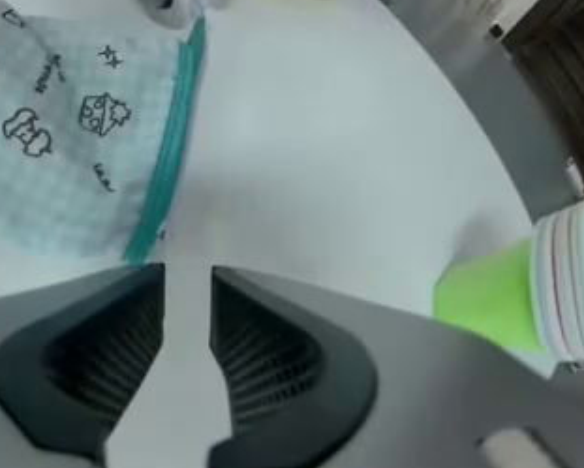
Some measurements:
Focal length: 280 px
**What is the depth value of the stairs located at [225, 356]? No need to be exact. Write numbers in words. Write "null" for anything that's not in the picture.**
null

**Do you see a teal zip strip anywhere?**
yes

**From the camera, how far is pixel [350, 46]? No need to be exact. Write numbers in words.**
two hundred thirty-six millimetres

**Kindly provide the distance between pixel [320, 170] and pixel [211, 228]. No need to be exact. Write numbers in words.**
eighty-one millimetres

